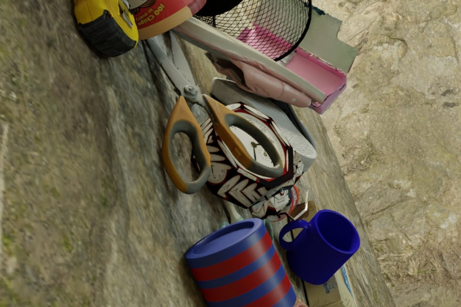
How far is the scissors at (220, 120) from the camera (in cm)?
63.1
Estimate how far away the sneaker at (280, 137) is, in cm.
81.8
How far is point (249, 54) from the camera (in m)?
0.803
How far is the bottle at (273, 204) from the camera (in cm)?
87.2
